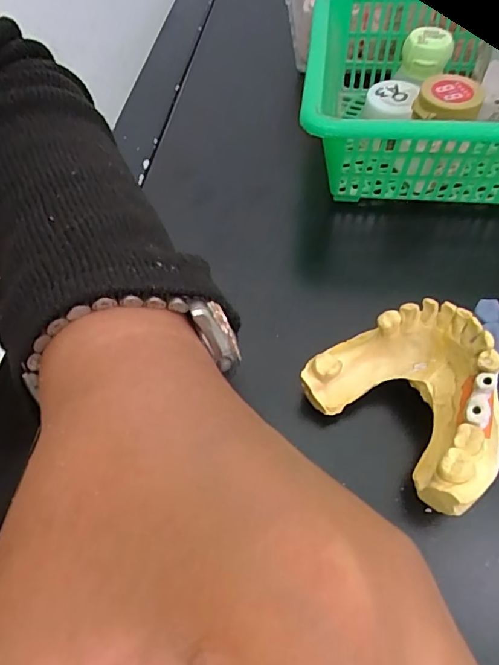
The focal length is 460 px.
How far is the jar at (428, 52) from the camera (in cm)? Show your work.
Opposite edges: (435, 26), (419, 84)
Real size ≈ 3.3 cm
Size in pixels = √((435 − 419)² + (84 − 26)²) = 60 px
Depth = focal length × real size ÷ size in pixels = 460 × 3.3 ÷ 60 = 25.3 cm
